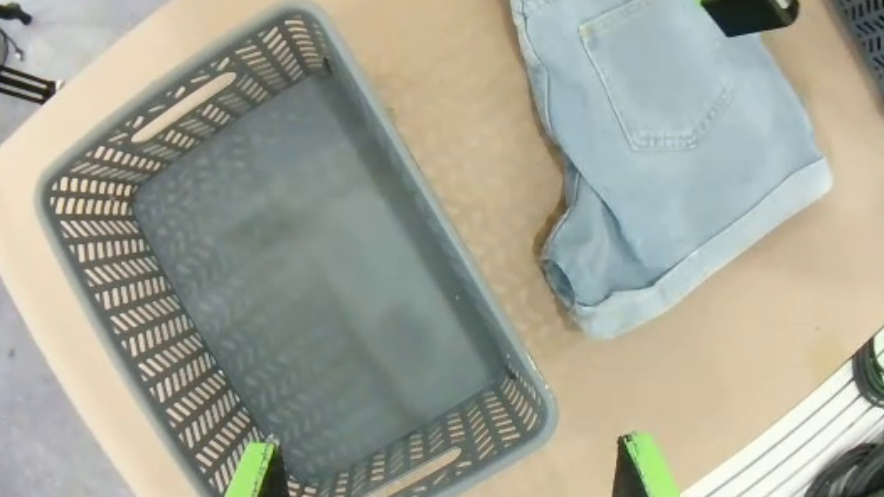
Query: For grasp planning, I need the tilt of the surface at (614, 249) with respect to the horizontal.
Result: 29°
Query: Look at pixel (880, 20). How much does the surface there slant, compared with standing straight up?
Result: 3°
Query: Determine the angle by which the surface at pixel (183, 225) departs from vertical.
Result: 90°
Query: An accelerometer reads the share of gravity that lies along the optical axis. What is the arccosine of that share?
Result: 4°
